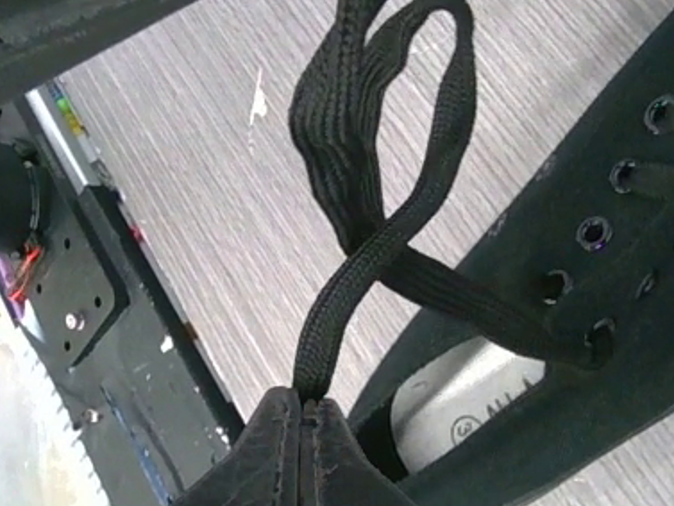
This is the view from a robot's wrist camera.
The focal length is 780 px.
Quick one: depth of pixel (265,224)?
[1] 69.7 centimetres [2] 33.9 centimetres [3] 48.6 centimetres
[2]
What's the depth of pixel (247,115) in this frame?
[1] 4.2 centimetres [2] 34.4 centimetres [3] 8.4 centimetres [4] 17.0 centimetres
[2]
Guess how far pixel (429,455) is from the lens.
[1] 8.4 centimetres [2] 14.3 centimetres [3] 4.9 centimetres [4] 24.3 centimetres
[4]
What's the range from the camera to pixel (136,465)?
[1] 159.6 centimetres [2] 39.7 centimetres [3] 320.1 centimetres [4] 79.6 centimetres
[2]
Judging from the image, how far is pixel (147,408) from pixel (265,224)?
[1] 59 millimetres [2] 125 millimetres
[2]
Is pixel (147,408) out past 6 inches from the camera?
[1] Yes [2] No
[1]
